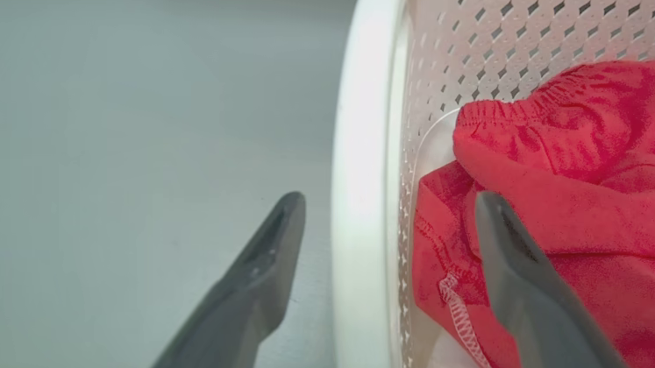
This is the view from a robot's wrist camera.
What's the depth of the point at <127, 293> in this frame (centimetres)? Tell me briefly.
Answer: The distance between the lens and the point at <127, 293> is 24.1 centimetres.
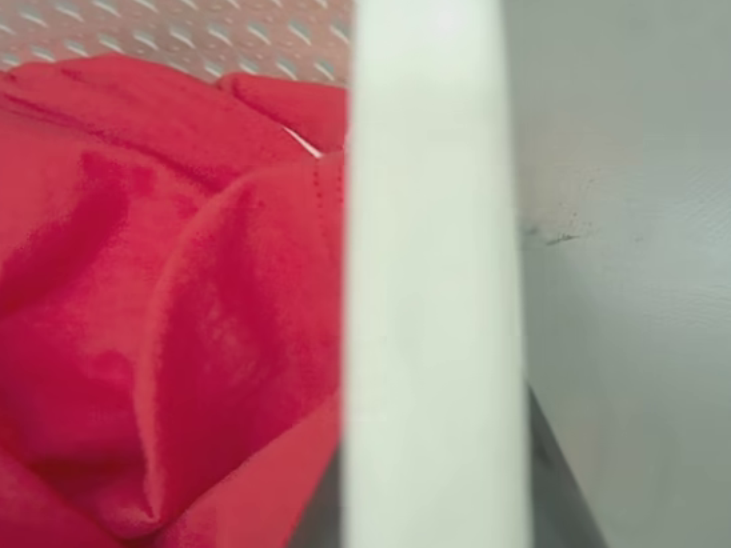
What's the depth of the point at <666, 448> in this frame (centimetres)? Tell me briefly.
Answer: The distance between the lens and the point at <666, 448> is 28.3 centimetres.
